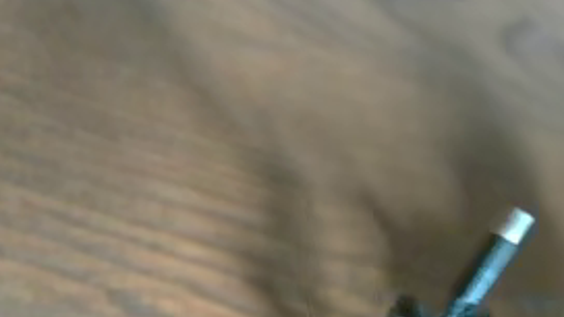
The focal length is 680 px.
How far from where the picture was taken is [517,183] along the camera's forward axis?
1.730ft

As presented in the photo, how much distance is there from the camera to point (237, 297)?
1.253 ft

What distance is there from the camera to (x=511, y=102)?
0.544 m

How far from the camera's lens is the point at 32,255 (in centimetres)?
33.0

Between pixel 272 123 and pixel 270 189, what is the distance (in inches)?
1.65

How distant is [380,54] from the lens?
0.479 m

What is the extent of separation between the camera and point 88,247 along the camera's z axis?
34.4 centimetres

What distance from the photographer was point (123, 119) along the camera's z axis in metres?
0.369

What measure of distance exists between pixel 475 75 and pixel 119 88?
0.950 feet

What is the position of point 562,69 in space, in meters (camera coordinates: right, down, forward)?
(0.251, -0.079, 0.591)

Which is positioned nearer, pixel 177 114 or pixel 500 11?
pixel 177 114

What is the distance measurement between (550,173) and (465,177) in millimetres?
103

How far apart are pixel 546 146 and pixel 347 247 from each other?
231 millimetres

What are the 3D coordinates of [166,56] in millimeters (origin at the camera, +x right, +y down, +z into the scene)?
(-65, -58, 391)

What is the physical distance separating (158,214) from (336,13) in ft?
0.635

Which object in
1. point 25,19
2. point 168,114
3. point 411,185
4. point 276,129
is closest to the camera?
point 25,19

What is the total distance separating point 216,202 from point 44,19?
5.25 inches

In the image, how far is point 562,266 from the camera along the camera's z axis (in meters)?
0.535

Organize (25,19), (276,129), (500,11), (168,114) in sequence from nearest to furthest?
1. (25,19)
2. (168,114)
3. (276,129)
4. (500,11)

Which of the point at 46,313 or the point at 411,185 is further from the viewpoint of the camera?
the point at 411,185

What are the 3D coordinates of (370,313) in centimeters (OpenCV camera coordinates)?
(5.7, 10.0, 42.7)

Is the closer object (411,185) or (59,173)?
(59,173)

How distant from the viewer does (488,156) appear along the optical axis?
1.693 ft
